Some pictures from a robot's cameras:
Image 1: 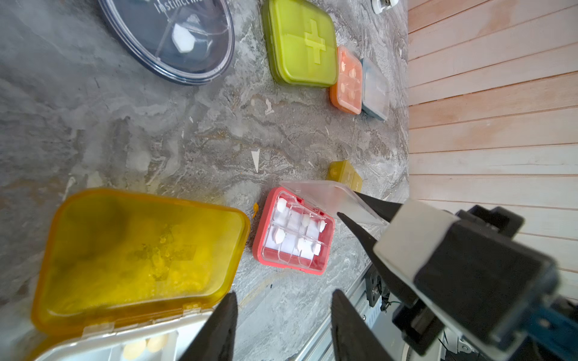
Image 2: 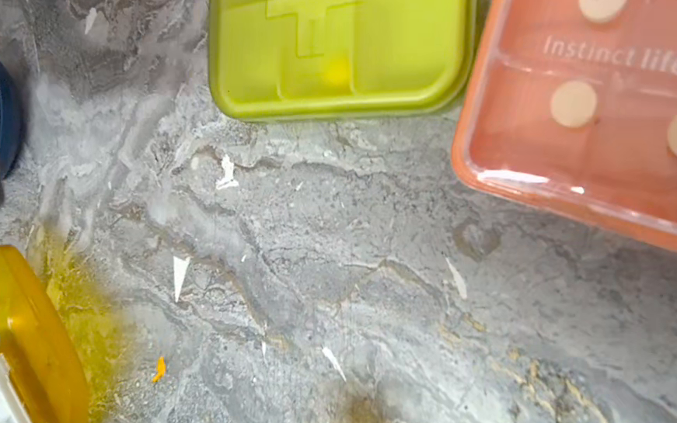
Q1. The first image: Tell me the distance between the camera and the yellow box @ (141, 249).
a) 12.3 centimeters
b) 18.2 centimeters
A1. a) 12.3 centimeters

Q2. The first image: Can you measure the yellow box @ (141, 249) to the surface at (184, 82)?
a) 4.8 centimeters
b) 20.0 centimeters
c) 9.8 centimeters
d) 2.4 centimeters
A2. c) 9.8 centimeters

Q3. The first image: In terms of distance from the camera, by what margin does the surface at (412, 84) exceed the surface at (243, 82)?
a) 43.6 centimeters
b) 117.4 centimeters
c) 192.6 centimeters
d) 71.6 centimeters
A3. a) 43.6 centimeters

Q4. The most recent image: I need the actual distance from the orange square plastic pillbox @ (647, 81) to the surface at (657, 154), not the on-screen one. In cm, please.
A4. 1.6 centimeters

